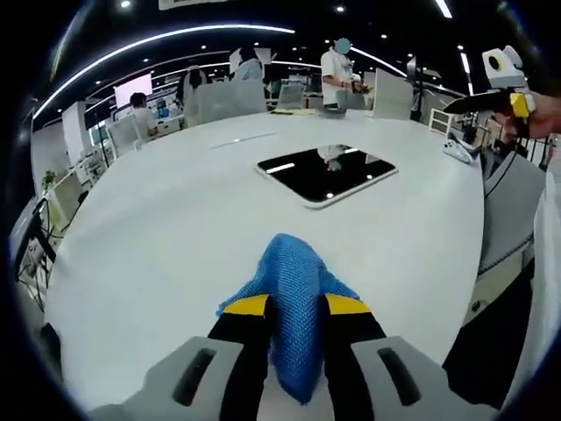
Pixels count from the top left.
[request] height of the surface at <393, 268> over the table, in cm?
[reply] 0.0 centimeters.
